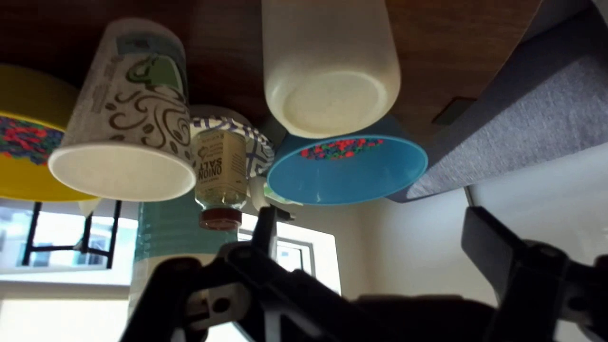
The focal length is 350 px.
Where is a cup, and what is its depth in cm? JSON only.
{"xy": [121, 159], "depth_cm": 22.2}
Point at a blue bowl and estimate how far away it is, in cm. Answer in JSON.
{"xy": [359, 178], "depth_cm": 45.3}
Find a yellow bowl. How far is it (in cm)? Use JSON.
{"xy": [39, 96], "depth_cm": 27.9}
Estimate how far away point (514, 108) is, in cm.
106.7
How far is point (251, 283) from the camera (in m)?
0.100
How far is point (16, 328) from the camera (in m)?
0.757
